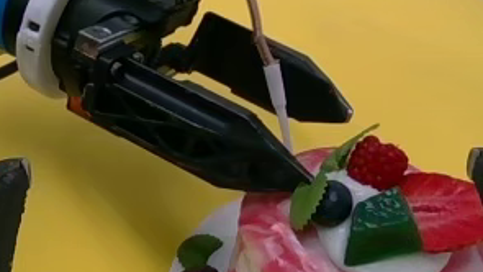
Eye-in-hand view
Query: The green leaf is the target. Which way does the red berry at (379, 166) have to move in the image to reach it, right or left?
Result: left
Query: From the camera's view, does the green leaf sit to the right or to the left of the dark berry at (334, 208)?
Result: left
Query: in the picture, is the dark berry at (334, 208) down or up relative to the red berry at (379, 166)?
Result: down
Query: Does the width of the red berry at (379, 166) exceed 0.03 m?
Result: no
Query: When the red berry at (379, 166) is moved to the green leaf, is the motion up or down in the image?
Result: down
